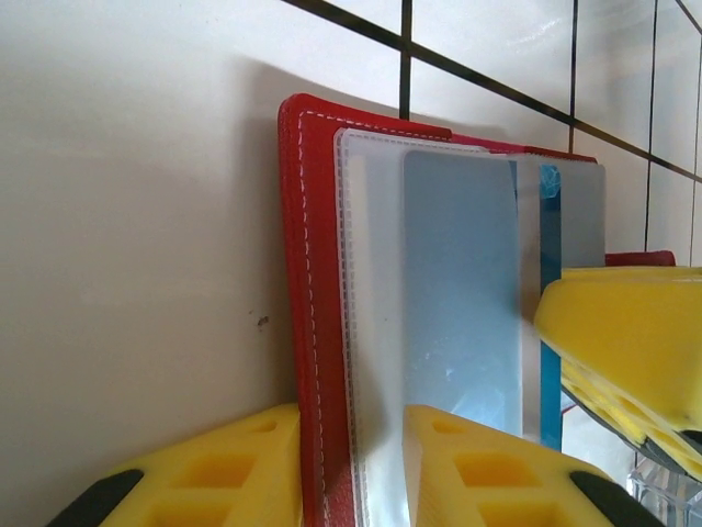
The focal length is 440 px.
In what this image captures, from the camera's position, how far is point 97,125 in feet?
0.227

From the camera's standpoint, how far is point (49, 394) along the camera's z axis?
6.7cm

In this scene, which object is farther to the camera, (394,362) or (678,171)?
(678,171)

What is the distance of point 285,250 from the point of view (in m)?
0.085

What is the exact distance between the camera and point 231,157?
84 millimetres

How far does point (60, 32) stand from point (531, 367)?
0.438 ft

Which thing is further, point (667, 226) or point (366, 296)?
point (667, 226)

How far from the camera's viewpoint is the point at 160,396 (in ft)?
0.254

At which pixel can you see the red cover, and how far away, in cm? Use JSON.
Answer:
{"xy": [307, 275], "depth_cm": 8.4}

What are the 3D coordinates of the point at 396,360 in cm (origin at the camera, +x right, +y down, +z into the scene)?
(1.1, 2.1, 9.7)

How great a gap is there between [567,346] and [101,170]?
10.7 cm

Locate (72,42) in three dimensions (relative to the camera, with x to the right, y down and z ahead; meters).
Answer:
(-0.043, -0.035, 0.067)

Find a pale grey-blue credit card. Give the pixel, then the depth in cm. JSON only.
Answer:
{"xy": [461, 298], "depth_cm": 10.9}

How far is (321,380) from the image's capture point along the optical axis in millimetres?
86

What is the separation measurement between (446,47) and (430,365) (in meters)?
0.089

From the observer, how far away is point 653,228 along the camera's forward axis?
25.0 cm

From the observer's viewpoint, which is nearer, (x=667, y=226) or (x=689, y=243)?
(x=667, y=226)

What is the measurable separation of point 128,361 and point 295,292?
31mm

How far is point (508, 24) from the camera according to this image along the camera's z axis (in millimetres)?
144
